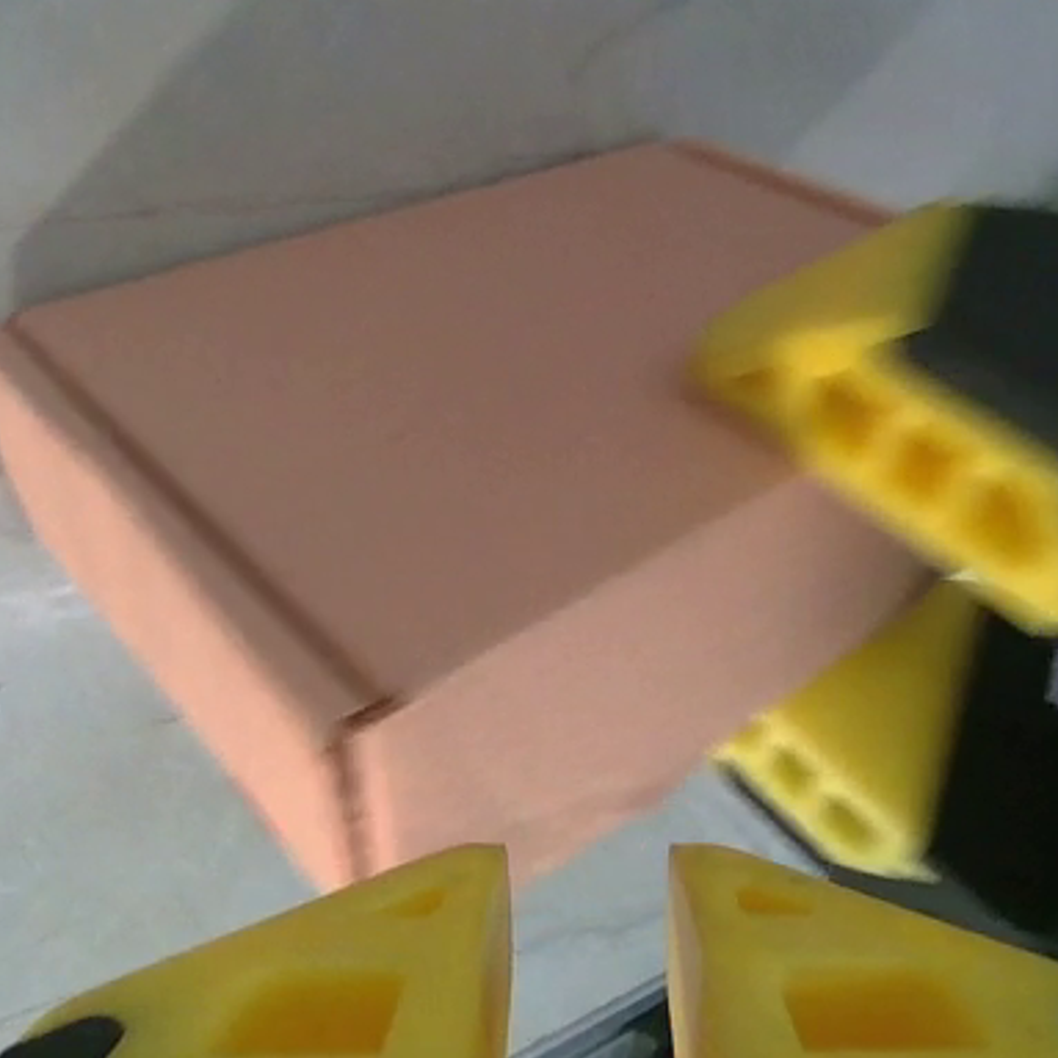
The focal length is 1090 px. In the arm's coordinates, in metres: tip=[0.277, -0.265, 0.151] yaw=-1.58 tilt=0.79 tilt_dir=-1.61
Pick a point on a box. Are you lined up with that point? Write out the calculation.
Box: pixel (435, 462)
Spot straight below the gripper: (402, 758)
Error right in the picture ≈ 0.026 m
Error up in the picture ≈ 0.014 m
Picture right, in the arm's axes = (cos(yaw), sin(yaw)) = (cos(-1.58), sin(-1.58)) = (-0.009, -1.000)
Picture up, in the arm's axes = (-sin(yaw), cos(yaw)) = (1.000, -0.009)
Move = error right · picture right + error up · picture up = 0.026 · (-0.009, -1.000) + 0.014 · (1.000, -0.009) = (0.014, -0.026) m
Target = tip + move = (0.277, -0.265) + (0.014, -0.026) = (0.291, -0.291) m
Distance to move = √(0.014² + (-0.026)²) = 0.030 m
Lined up (within 0.02 m)? 0.030 ≥ 0.02, so no
